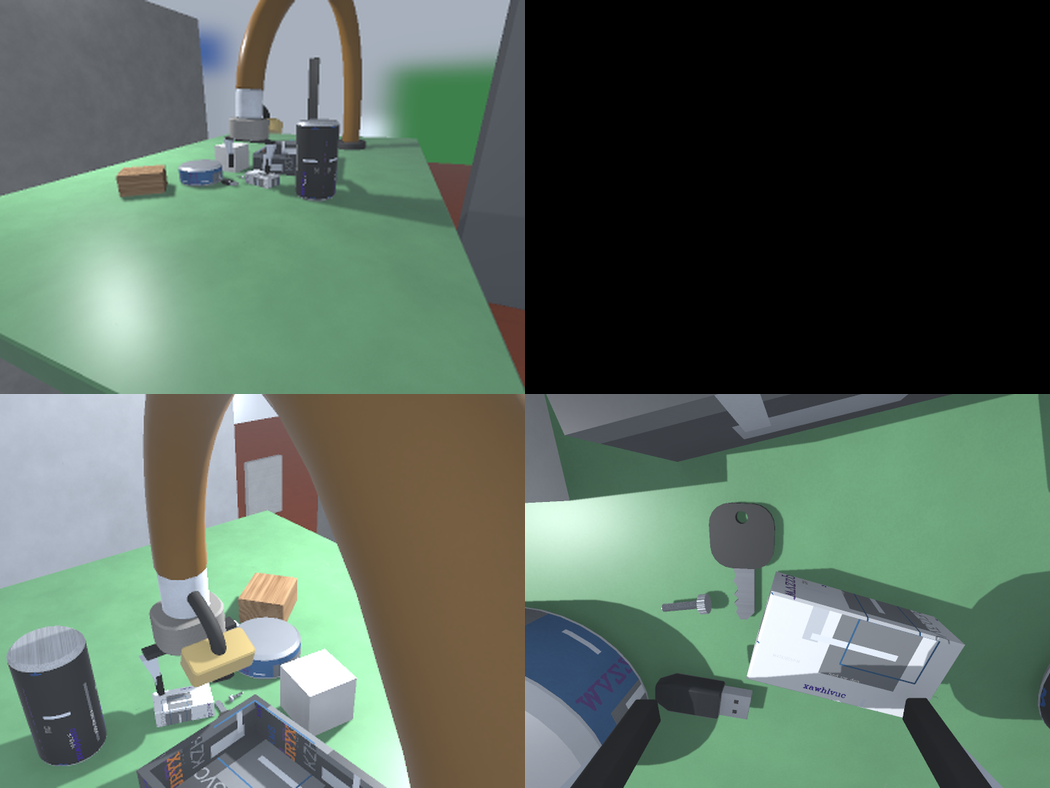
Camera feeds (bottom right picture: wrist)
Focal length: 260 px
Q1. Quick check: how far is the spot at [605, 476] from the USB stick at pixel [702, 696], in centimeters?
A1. about 8.4 centimeters

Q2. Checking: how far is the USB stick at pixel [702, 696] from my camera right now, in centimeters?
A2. about 10.3 centimeters

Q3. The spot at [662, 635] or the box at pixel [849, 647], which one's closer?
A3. the box at pixel [849, 647]

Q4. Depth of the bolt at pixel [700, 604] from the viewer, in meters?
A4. about 0.091 meters

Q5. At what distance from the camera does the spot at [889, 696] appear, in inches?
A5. about 3.4 inches

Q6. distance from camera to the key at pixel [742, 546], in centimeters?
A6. about 8.7 centimeters

